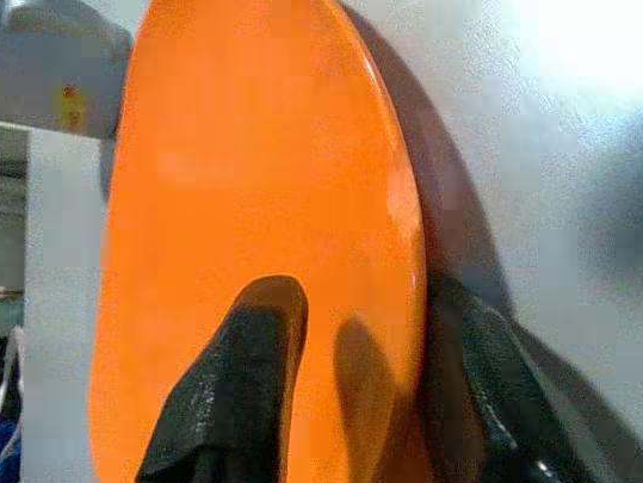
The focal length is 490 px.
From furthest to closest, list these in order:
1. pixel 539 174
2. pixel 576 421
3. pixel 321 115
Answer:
pixel 321 115 > pixel 539 174 > pixel 576 421

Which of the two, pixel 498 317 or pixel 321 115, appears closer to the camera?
pixel 498 317

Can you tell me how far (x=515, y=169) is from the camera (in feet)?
0.29

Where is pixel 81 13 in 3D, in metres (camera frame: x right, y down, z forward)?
(-0.132, -0.125, 0.265)

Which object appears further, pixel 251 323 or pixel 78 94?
pixel 78 94

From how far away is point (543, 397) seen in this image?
0.07 metres

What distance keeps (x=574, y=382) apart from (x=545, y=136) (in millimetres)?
42

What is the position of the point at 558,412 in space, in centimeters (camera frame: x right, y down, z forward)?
(3.1, 2.2, 6.3)

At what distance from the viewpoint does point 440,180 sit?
3.86 inches

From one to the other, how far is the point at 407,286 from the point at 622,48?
0.05 meters

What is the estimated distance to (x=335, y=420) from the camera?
0.349 ft

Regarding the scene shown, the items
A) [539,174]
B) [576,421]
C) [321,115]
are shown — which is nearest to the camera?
[576,421]

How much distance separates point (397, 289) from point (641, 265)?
0.04 m

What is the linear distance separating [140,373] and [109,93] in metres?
0.17

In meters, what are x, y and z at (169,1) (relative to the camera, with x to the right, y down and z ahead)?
(-0.061, -0.096, 0.193)

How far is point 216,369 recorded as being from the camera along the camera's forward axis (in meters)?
0.07

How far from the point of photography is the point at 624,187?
0.07 m

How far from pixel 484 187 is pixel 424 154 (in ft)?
0.05

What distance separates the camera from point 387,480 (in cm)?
8.8

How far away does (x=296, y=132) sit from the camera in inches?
5.46

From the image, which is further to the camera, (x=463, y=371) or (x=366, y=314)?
(x=366, y=314)

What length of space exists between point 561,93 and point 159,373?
19.5 centimetres

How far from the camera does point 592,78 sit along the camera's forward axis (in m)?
0.08
